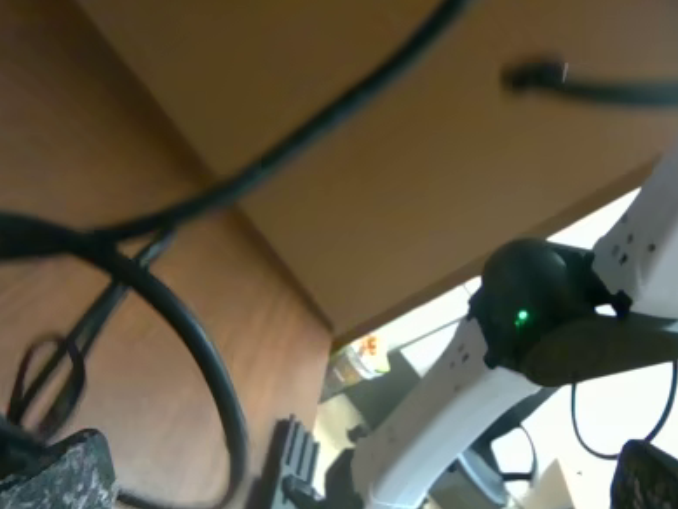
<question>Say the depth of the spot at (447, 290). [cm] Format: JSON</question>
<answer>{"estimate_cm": 104.5}</answer>
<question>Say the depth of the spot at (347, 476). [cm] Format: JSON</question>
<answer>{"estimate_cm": 50.6}</answer>
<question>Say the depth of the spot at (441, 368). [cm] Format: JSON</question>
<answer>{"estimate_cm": 43.3}</answer>
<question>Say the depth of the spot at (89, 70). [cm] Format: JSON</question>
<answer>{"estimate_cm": 84.0}</answer>
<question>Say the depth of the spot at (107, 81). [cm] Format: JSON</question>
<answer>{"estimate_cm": 86.4}</answer>
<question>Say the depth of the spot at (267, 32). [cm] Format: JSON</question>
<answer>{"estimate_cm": 92.4}</answer>
